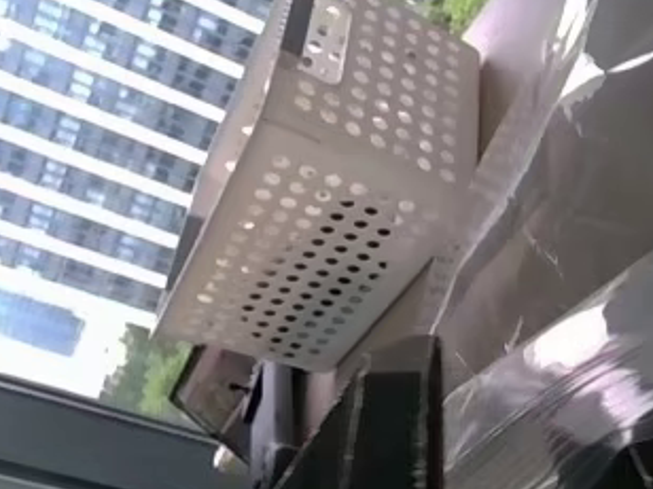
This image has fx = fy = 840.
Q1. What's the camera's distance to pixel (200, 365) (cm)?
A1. 85.4 cm.

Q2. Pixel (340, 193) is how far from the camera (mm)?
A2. 466 mm.

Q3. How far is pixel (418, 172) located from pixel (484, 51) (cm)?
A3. 13.6 cm.

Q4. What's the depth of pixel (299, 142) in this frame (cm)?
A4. 43.8 cm.

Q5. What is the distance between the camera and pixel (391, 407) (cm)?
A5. 8.1 cm.

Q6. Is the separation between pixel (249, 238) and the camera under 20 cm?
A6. Nope.

